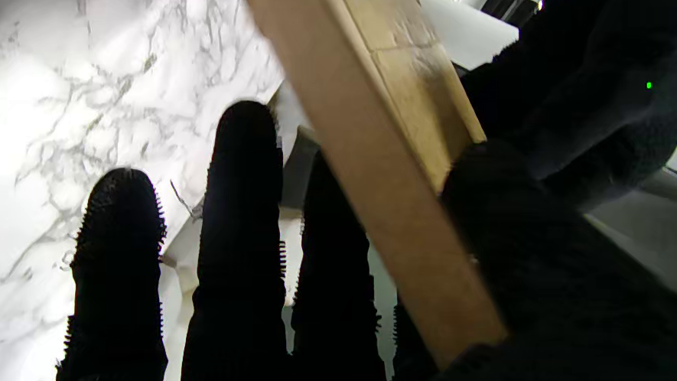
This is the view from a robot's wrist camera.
pixel (222, 43) → pixel (76, 173) length (millimeters) ... 174
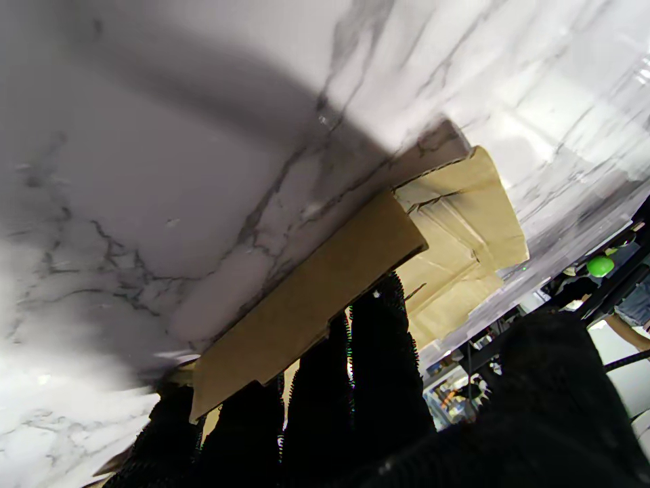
pixel (145, 118) → pixel (177, 54) length (millimeters) ... 12
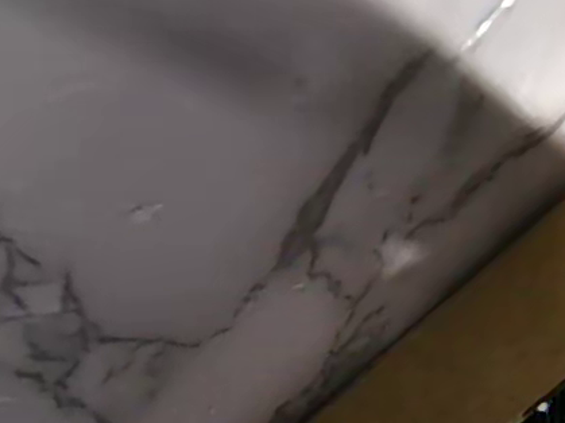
pixel (135, 299) → pixel (189, 313) length (millimeters) ... 9
